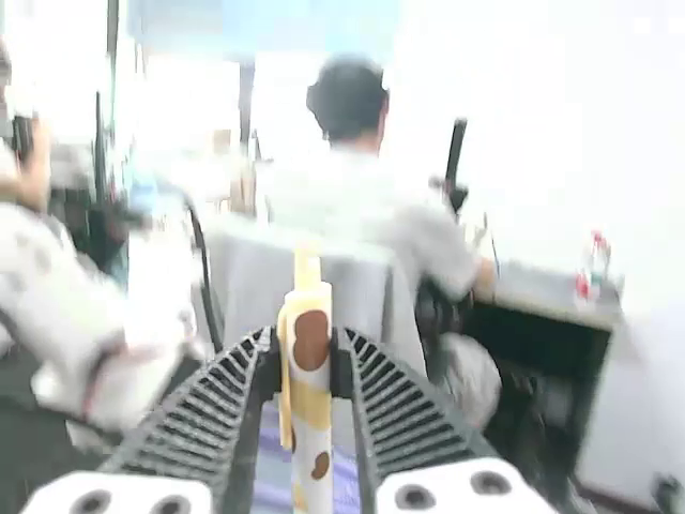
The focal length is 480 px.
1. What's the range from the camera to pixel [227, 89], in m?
2.79
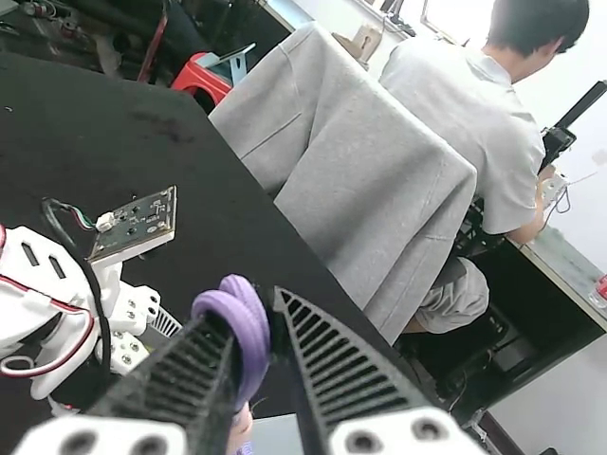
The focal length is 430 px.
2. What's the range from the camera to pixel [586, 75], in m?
1.63
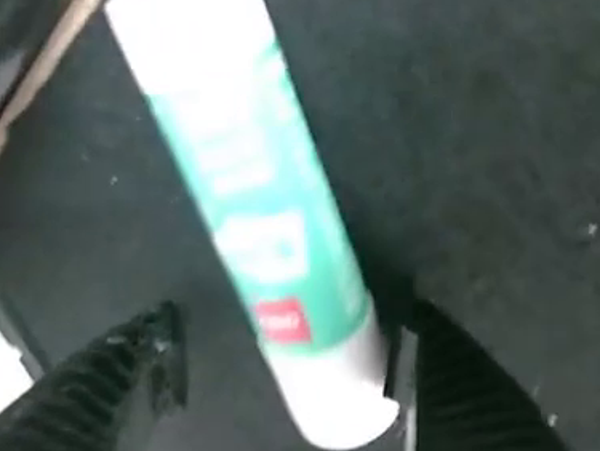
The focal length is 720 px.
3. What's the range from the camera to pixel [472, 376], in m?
0.11
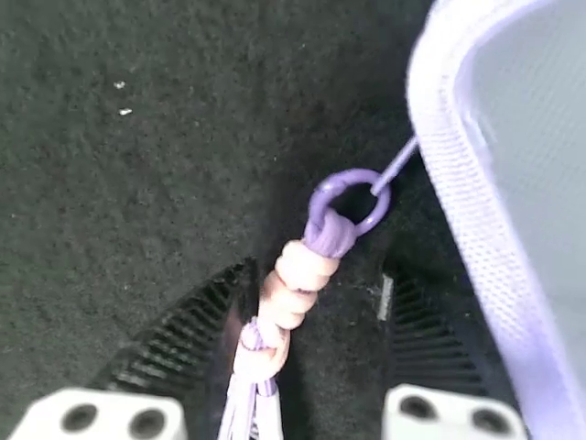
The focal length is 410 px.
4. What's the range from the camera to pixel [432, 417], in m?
0.08
